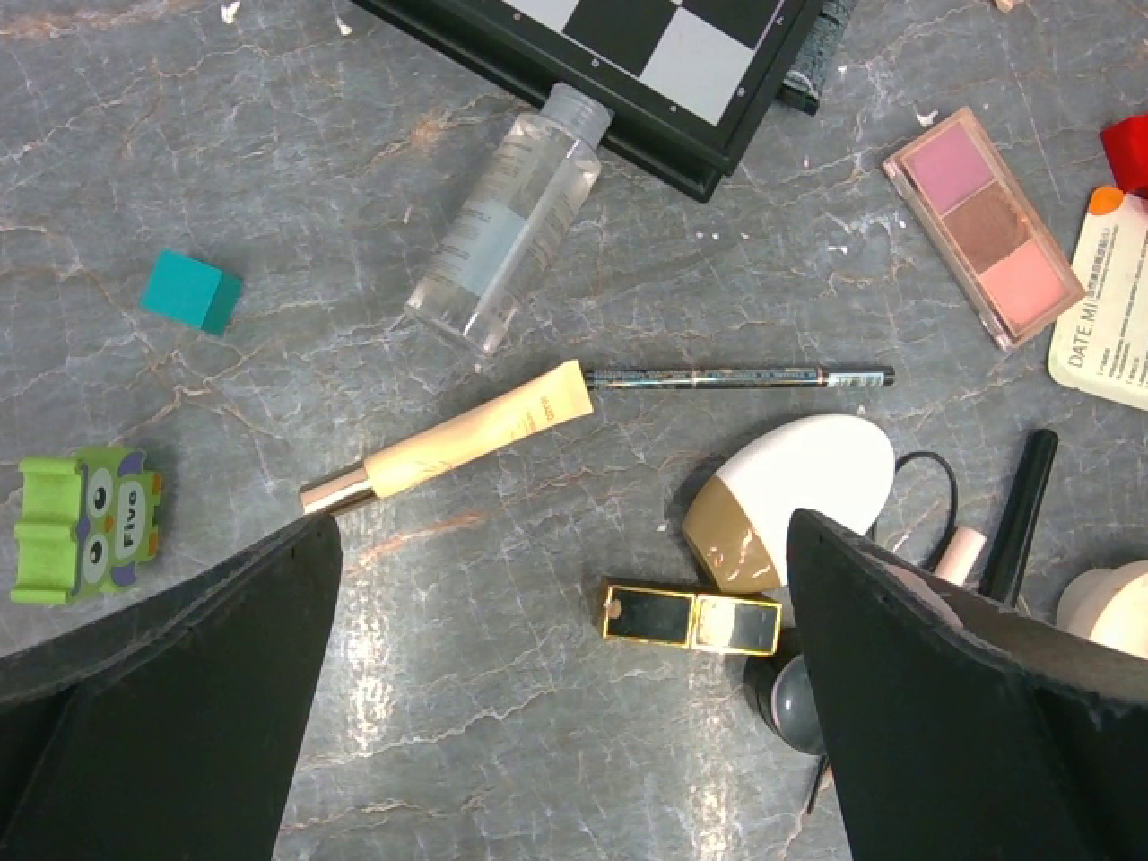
**Give the true size of the pink palette along its longest axis. I need it in centimetres. No need to be exact. Number only.**
10

**Say which is nearer to the lens: the green owl toy or the pink palette.**
green owl toy

**distance camera the cream tube seen at (549,402)
I need it in centimetres. No need to be exact. Number only.**
32

**What is the direct line distance between the green owl toy seen at (85,530) and the cream tube seen at (549,402)? I need it in centimetres. No need to be exact. Number only.**
17

